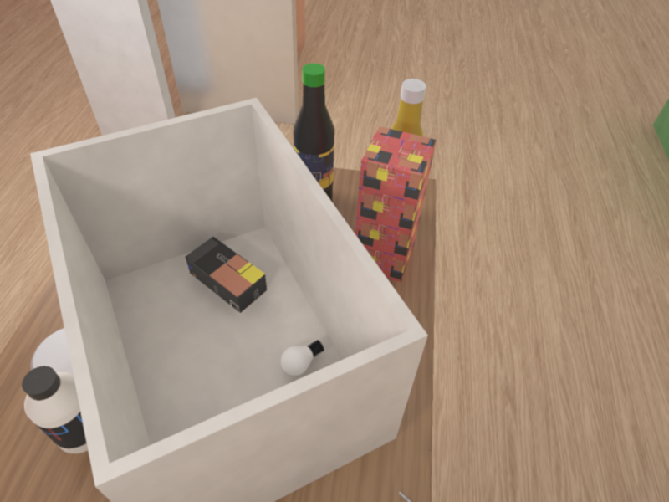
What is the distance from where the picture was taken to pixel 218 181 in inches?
26.94

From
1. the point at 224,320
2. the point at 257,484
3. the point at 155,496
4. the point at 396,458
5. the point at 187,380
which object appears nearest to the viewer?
the point at 155,496

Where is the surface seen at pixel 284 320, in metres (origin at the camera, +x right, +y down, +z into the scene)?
(-0.066, 0.091, 0.678)

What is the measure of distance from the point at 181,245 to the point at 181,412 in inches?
9.66

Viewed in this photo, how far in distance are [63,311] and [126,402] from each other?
0.14 m

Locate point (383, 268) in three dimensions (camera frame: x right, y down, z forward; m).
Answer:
(0.069, 0.025, 0.720)

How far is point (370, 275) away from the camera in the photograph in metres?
0.46

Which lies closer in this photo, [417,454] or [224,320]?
[417,454]

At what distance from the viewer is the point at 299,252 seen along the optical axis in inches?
25.55

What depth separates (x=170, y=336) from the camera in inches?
25.83

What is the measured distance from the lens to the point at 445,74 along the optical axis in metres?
2.40

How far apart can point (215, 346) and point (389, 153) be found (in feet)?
1.06

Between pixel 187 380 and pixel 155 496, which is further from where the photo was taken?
pixel 187 380

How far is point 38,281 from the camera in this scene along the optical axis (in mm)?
1548

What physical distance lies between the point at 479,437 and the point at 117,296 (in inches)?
37.81

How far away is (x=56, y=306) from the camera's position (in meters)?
0.69

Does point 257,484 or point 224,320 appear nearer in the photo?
point 257,484

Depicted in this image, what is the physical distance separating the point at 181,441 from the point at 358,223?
38.5 cm

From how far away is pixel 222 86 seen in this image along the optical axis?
201.9 cm

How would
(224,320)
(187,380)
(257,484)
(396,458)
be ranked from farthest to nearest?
(224,320), (187,380), (396,458), (257,484)

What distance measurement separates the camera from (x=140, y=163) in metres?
0.61

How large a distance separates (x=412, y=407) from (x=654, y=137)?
205.9 cm

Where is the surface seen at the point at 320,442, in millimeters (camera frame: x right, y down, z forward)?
(-13, 177, 473)
